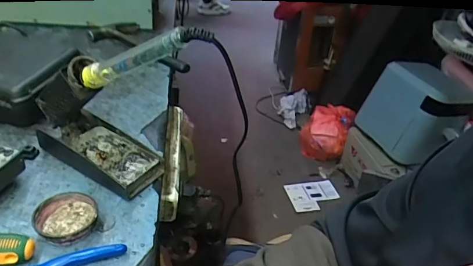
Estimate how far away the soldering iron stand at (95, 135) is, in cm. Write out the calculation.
Endpoints: (52, 81), (133, 198)
Physical size ≈ 17.1 cm
Size in the image = √((133 - 52)² + (198 - 81)²) = 142 px
Focal length ≈ 390 px
Depth = focal length · physical size / size in the image = 390 · 17.1 / 142 = 47.0 cm
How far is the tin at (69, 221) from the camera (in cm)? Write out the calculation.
Endpoints: (32, 217), (97, 217)
Physical size ≈ 7.1 cm
Size in the image = 97 - 32 = 65 px
Depth = focal length · physical size / size in the image = 390 · 7.1 / 65 = 42.6 cm
